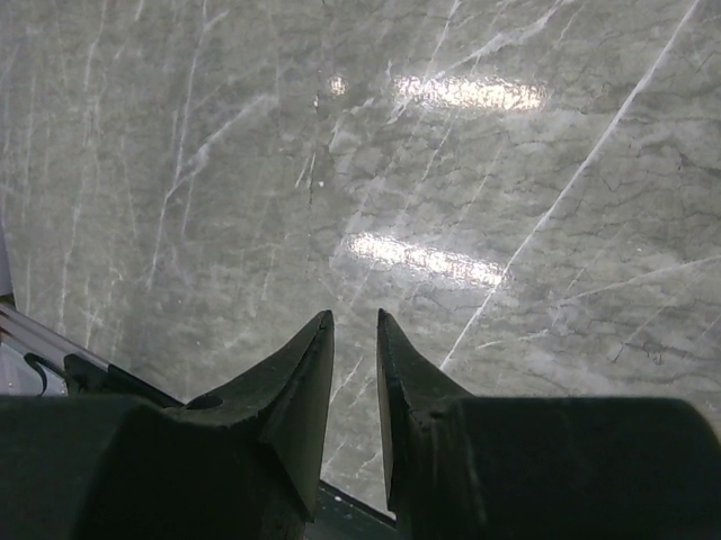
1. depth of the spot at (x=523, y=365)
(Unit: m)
Roughly 0.272 m from the viewpoint.
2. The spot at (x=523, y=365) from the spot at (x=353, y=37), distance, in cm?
Just about 23.1 cm.
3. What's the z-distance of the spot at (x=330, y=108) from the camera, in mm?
299 mm or so.
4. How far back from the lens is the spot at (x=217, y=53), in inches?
The spot at (x=217, y=53) sits about 13.2 in away.
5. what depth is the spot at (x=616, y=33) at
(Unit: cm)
It's about 21.2 cm away.
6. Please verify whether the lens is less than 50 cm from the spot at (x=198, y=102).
yes
